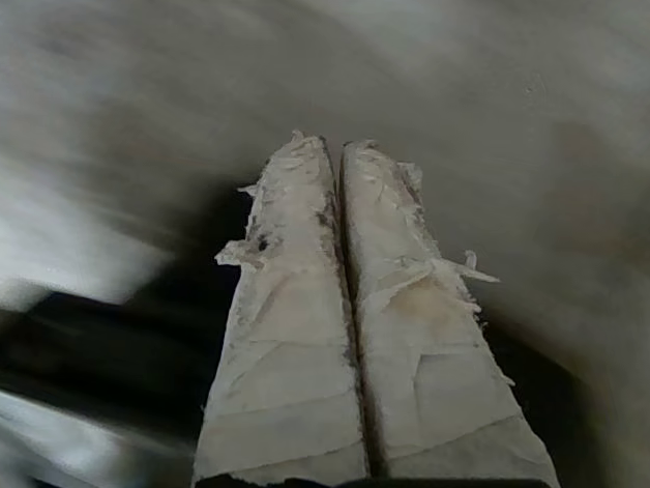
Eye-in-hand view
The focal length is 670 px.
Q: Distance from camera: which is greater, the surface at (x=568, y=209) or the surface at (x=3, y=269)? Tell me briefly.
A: The surface at (x=3, y=269) is further.
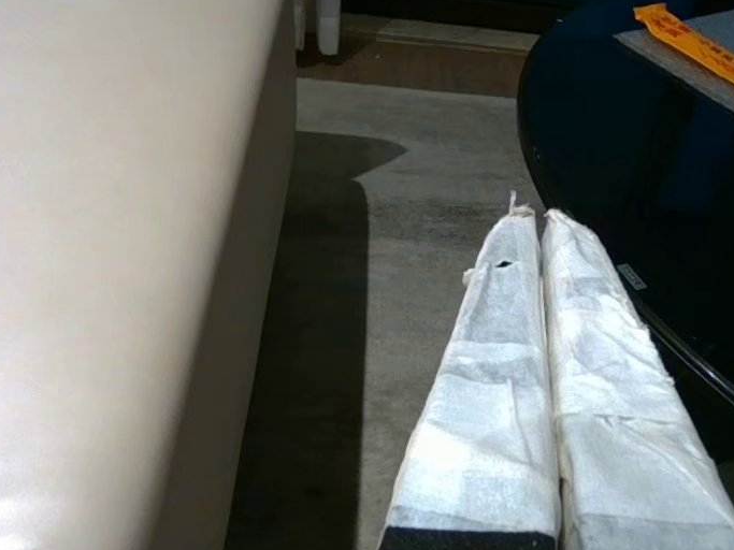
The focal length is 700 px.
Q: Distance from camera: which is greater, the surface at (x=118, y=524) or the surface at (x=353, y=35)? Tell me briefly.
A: The surface at (x=353, y=35) is further.
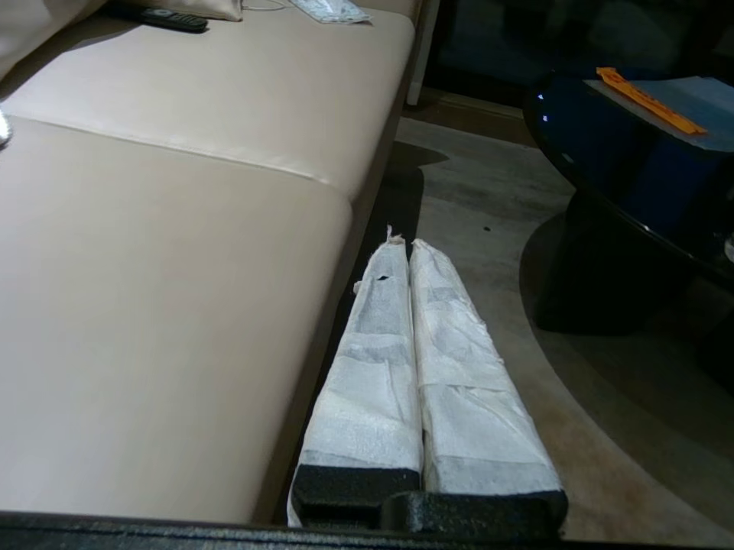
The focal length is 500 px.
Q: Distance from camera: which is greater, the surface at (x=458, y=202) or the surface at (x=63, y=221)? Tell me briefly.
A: The surface at (x=458, y=202) is further.
